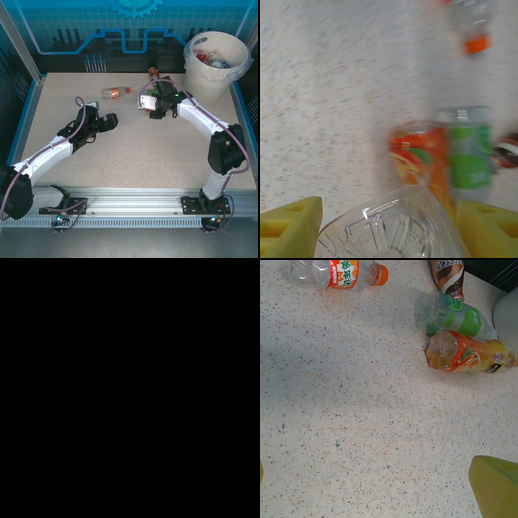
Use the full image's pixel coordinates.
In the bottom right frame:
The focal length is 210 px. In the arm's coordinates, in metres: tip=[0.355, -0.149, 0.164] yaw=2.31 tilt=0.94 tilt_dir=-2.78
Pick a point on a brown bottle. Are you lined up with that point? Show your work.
Brown bottle: pixel (448, 274)
Where the gripper would land if lowered vertically: (301, 468)
Gap right in the image ≈ 0.223 m
Gap up in the image ≈ 0.344 m
Image right, in the arm's axes = (cos(yaw), sin(yaw)) = (cos(2.31), sin(2.31)) = (-0.674, 0.739)
Image up, in the arm's axes = (-sin(yaw), cos(yaw)) = (-0.739, -0.674)
Move = gap right · image right + gap up · image up = 0.223 · (-0.674, 0.739) + 0.344 · (-0.739, -0.674) = (-0.405, -0.067) m
New position = tip + move = (0.355, -0.149) + (-0.405, -0.067) = (-0.050, -0.216) m
Length of the move = √((-0.405)² + (-0.067)²) = 0.411 m
Lined up (within 0.02 m)? 0.411 ≥ 0.02, so no
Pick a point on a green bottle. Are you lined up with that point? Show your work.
Green bottle: pixel (456, 314)
Where the gripper would land if lowered vertically: (301, 468)
Gap right in the image ≈ 0.203 m
Gap up in the image ≈ 0.232 m
Image right, in the arm's axes = (cos(yaw), sin(yaw)) = (cos(2.31), sin(2.31)) = (-0.674, 0.739)
Image up, in the arm's axes = (-sin(yaw), cos(yaw)) = (-0.739, -0.674)
Move = gap right · image right + gap up · image up = 0.203 · (-0.674, 0.739) + 0.232 · (-0.739, -0.674) = (-0.308, -0.006) m
New position = tip + move = (0.355, -0.149) + (-0.308, -0.006) = (0.047, -0.155) m
Length of the move = √((-0.308)² + (-0.006)²) = 0.308 m
Lined up (within 0.02 m)? 0.308 ≥ 0.02, so no
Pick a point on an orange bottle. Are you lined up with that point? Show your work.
Orange bottle: pixel (469, 357)
Where the gripper would land if lowered vertically: (301, 468)
Gap right in the image ≈ 0.216 m
Gap up in the image ≈ 0.157 m
Image right, in the arm's axes = (cos(yaw), sin(yaw)) = (cos(2.31), sin(2.31)) = (-0.674, 0.739)
Image up, in the arm's axes = (-sin(yaw), cos(yaw)) = (-0.739, -0.674)
Move = gap right · image right + gap up · image up = 0.216 · (-0.674, 0.739) + 0.157 · (-0.739, -0.674) = (-0.262, 0.054) m
New position = tip + move = (0.355, -0.149) + (-0.262, 0.054) = (0.093, -0.095) m
Length of the move = √((-0.262)² + 0.054²) = 0.268 m
Lined up (within 0.02 m)? 0.268 ≥ 0.02, so no
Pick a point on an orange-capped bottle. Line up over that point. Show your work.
Orange-capped bottle: pixel (335, 271)
Where the gripper would land if lowered vertically: (301, 468)
Gap right in the image ≈ 0.006 m
Gap up in the image ≈ 0.234 m
Image right, in the arm's axes = (cos(yaw), sin(yaw)) = (cos(2.31), sin(2.31)) = (-0.674, 0.739)
Image up, in the arm's axes = (-sin(yaw), cos(yaw)) = (-0.739, -0.674)
Move = gap right · image right + gap up · image up = 0.006 · (-0.674, 0.739) + 0.234 · (-0.739, -0.674) = (-0.177, -0.153) m
New position = tip + move = (0.355, -0.149) + (-0.177, -0.153) = (0.178, -0.302) m
Length of the move = √((-0.177)² + (-0.153)²) = 0.234 m
Lined up before the move (within 0.02 m)? 0.234 ≥ 0.02, so no
